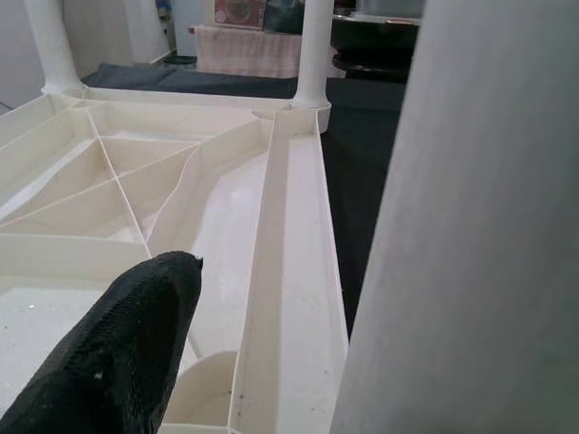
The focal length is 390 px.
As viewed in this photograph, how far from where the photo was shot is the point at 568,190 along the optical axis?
0.177ft

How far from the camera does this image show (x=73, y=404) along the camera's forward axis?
0.191 feet

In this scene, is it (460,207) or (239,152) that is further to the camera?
(239,152)

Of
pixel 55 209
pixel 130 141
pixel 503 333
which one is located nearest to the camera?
pixel 503 333

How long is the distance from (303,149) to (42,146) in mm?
253

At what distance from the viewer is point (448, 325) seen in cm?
5.4

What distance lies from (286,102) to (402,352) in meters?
0.41

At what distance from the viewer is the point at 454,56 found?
62 millimetres

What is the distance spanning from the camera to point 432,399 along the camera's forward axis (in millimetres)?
66

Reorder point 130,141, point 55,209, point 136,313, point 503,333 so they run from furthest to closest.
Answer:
point 130,141 → point 55,209 → point 136,313 → point 503,333

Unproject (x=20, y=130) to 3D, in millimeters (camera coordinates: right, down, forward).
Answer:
(-261, -84, 374)

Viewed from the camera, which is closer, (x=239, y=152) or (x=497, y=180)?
(x=497, y=180)

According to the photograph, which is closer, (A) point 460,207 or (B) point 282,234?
(A) point 460,207

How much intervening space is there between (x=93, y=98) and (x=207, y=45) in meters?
0.98

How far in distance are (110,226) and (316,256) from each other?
0.496 feet

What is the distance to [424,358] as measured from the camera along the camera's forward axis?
62mm

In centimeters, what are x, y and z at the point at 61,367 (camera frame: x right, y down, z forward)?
(-3.6, 2.4, 6.1)

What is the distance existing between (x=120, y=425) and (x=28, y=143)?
0.38 metres

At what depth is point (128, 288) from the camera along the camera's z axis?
76 mm

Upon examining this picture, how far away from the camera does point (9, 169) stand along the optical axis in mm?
325

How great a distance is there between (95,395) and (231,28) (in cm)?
139.5

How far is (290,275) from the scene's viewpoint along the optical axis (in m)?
0.23

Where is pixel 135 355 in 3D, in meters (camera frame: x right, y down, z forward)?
(-0.027, 0.024, 0.068)
